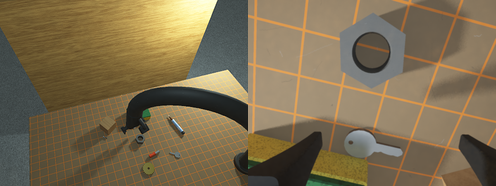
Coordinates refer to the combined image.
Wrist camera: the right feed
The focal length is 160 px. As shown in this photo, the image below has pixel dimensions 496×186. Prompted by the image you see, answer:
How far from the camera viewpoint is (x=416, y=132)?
13.6cm

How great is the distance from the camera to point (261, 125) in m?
0.135

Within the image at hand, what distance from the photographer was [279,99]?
12.8 centimetres

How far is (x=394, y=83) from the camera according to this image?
124mm

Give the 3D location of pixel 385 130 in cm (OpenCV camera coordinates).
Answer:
(1.1, 3.2, 13.6)

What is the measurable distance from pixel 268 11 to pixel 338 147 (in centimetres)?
11.5

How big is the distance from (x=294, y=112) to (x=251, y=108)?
0.035 metres

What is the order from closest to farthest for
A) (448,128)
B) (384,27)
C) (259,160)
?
1. (384,27)
2. (259,160)
3. (448,128)

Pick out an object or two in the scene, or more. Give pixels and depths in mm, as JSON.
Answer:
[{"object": "key", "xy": [367, 144], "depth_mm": 136}, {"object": "nut", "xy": [352, 60], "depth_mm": 98}]

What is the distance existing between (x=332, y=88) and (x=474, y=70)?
108mm

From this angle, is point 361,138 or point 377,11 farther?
point 361,138

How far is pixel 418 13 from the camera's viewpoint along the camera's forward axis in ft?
0.356

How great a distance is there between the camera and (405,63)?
0.119 metres

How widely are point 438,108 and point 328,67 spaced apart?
92 millimetres

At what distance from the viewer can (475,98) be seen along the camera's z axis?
12.7cm

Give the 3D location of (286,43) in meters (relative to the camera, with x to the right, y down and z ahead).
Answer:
(-0.061, -0.035, 0.115)

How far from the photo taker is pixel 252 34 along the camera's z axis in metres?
0.113

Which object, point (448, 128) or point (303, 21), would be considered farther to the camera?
point (448, 128)
